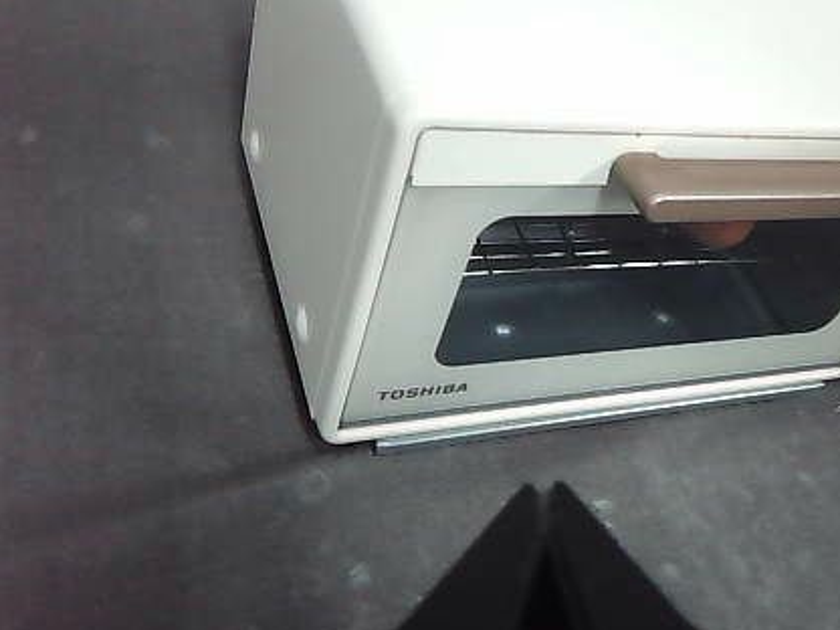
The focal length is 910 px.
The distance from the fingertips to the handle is 9.4 inches.
